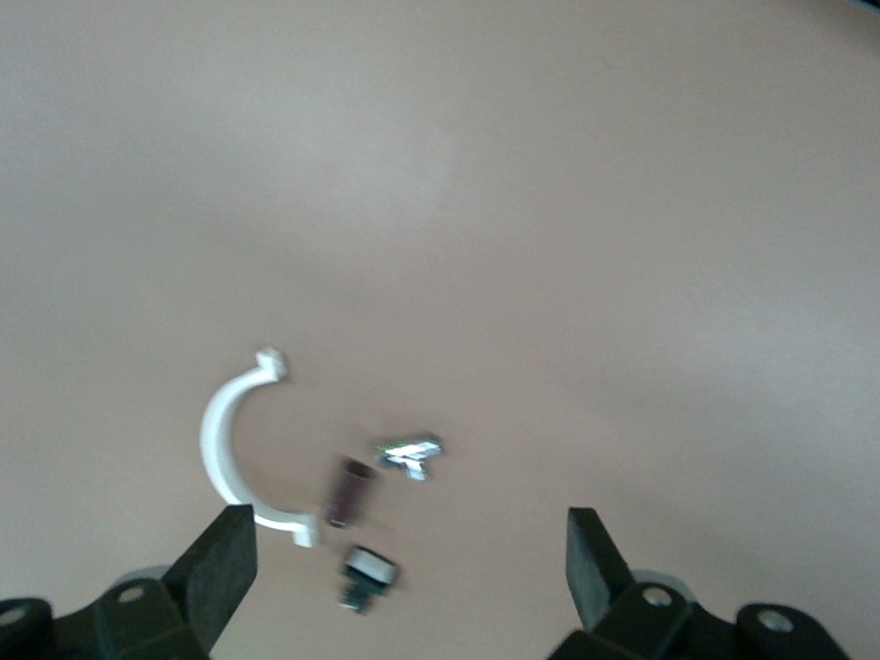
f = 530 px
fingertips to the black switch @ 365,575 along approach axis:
334mm.
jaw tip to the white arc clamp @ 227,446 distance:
449mm.
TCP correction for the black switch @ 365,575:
Left: 67mm and down: 200mm.
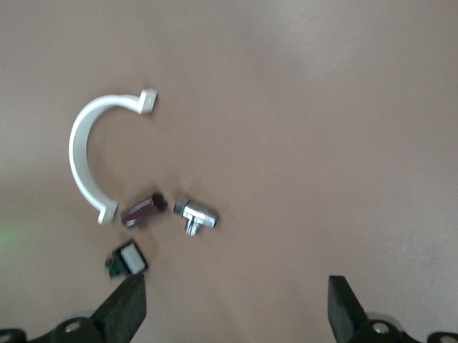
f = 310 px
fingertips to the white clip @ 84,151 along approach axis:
290mm.
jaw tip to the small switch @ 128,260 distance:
324mm.
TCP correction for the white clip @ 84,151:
Left: 237mm and up: 71mm.
